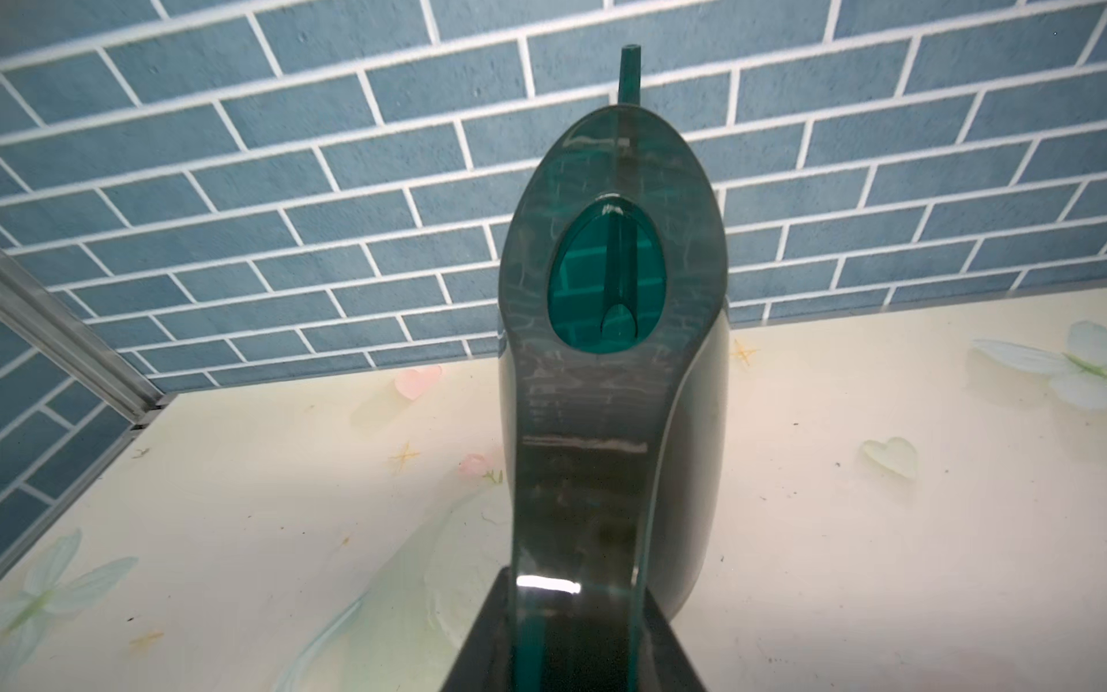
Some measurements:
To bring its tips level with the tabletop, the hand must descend 17.5 cm.
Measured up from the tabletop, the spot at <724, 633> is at 0.0 cm.
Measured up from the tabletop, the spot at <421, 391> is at 0.0 cm.
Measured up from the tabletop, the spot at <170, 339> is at 5.8 cm.
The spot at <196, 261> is 13.9 cm above the tabletop.
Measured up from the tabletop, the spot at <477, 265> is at 9.0 cm.
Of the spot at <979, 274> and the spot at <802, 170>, the spot at <802, 170> is higher.
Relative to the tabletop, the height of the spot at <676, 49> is 23.3 cm.
